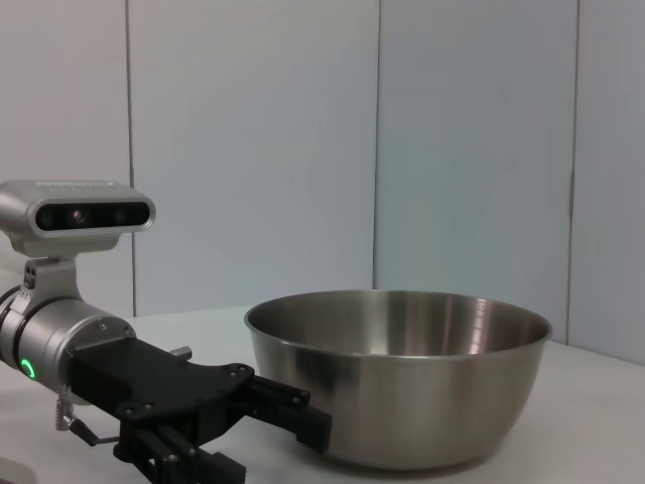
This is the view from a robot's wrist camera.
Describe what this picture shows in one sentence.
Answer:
A robot arm with a black gripper and a silver camera mounted on it sits beside a shiny metal bowl on a white surface, with pale panels behind.
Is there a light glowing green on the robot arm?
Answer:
Yes, a green light is on.
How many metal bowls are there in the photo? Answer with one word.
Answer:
One
What is the Euclidean distance between the bowl at x=398, y=378 and the counter at x=585, y=425, in cm? Format: JSON
Answer:
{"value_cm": 20.8}
